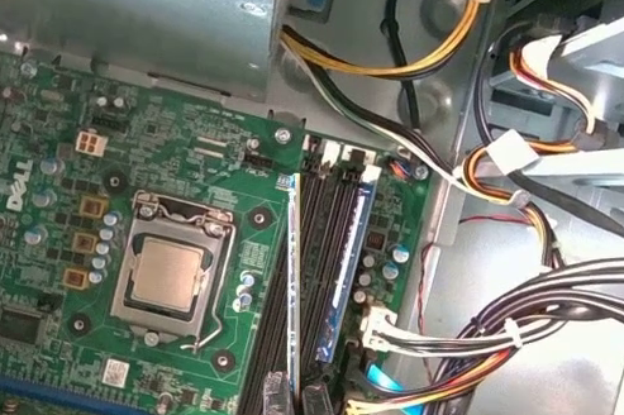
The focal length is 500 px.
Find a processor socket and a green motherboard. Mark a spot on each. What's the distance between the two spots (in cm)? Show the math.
Processor socket: pixel (180, 241), depth ≈ 25.0 cm
Green motherboard: pixel (106, 194), depth ≈ 25.4 cm
Offset across the image ≈ 4.5 cm
Depth offset = 25.4 − 25.0 = 0.4 cm
Straight-line distance = √(offset across the image² + depth offset²) = √(4.5² + 0.4²) = 4.5 cm
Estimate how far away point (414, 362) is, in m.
0.268
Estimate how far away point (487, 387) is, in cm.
28.1
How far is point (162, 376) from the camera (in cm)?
25.7
